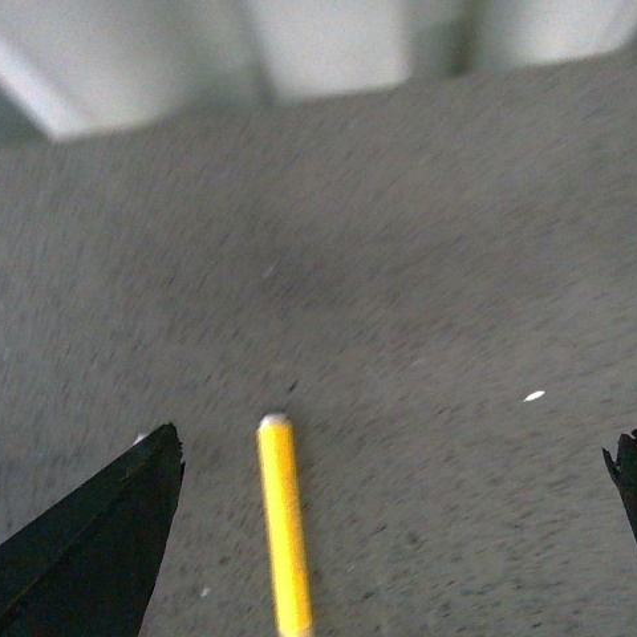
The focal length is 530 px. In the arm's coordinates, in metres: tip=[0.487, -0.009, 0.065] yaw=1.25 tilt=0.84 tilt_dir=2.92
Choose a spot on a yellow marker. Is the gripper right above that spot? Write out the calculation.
Yellow marker: pixel (282, 498)
Spot straight below the gripper: (394, 473)
Error right in the image ≈ -0.051 m
Error up in the image ≈ -0.012 m
Image right, in the arm's axes = (cos(yaw), sin(yaw)) = (cos(1.25), sin(1.25)) = (0.315, 0.949)
Image up, in the arm's axes = (-sin(yaw), cos(yaw)) = (-0.949, 0.315)
Move = error right × image right + error up × image up = -0.051 × (0.315, 0.949) + (-0.012) × (-0.949, 0.315) = (-0.005, -0.052) m
Goal = tip + move = (0.487, -0.009) + (-0.005, -0.052) = (0.482, -0.061) m
Distance to move = √((-0.005)² + (-0.052)²) = 0.052 m
Lined up (within 0.02 m)? 0.052 ≥ 0.02, so no
